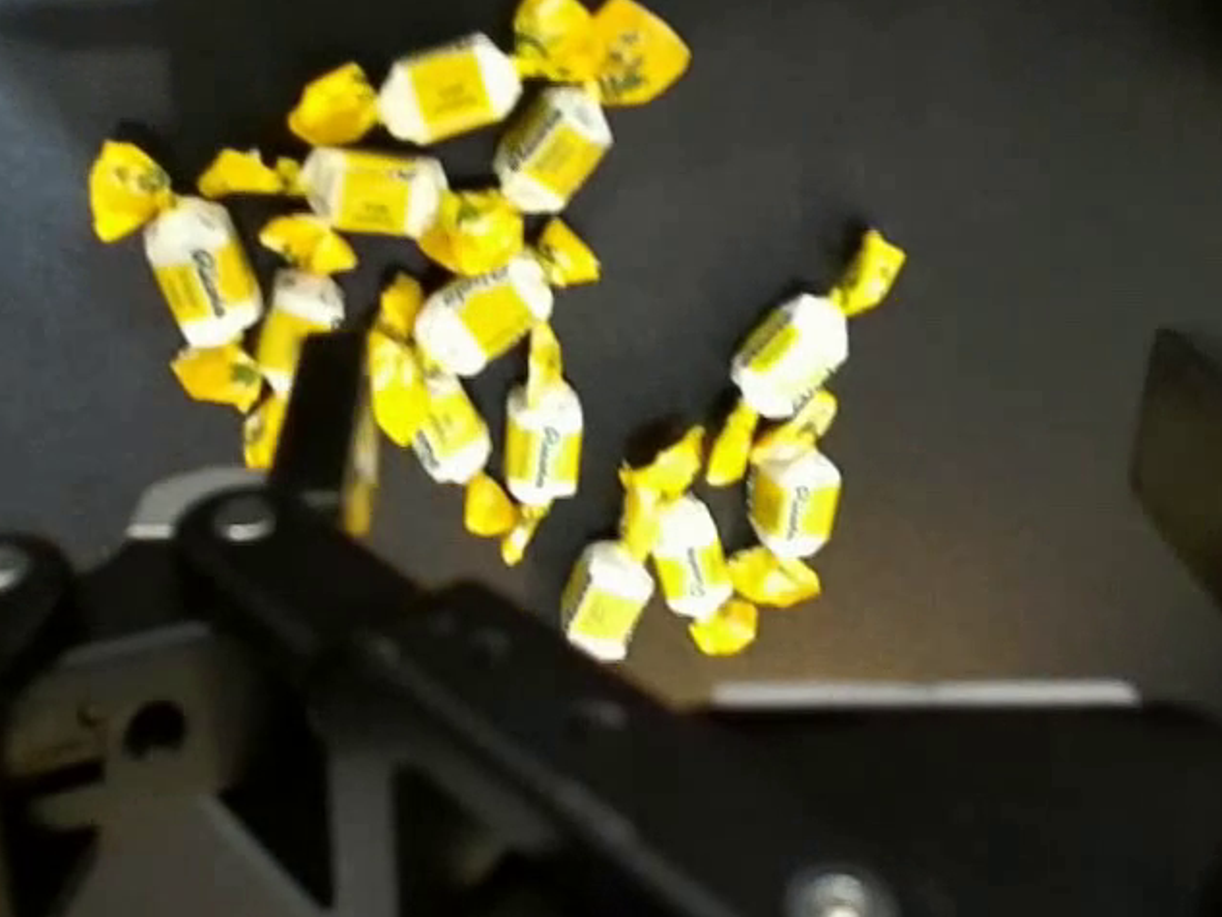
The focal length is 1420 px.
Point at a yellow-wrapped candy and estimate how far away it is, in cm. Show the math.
Location: (789, 354)
Edge pixels: (717, 436), (891, 245)
Apparent size = sqrt((891 - 717)**2 + (436 - 245)**2) = 258 px
Physical size ~ 5.3 cm
Distance from the camera = focal length * physical size / apparent size = 1420 * 5.3 / 258 = 29.2 cm
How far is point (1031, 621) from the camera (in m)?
0.344
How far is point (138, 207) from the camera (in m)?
0.255
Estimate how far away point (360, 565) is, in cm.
11.0
